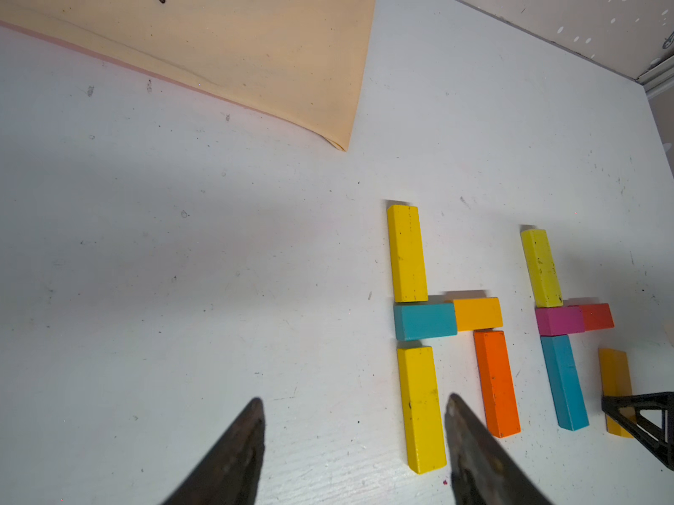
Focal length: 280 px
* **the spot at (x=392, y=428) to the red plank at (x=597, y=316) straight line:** 0.300 m
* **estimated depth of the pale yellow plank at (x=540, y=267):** 0.326 m
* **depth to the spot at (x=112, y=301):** 0.205 m
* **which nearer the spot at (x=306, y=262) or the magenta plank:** the spot at (x=306, y=262)
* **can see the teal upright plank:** yes
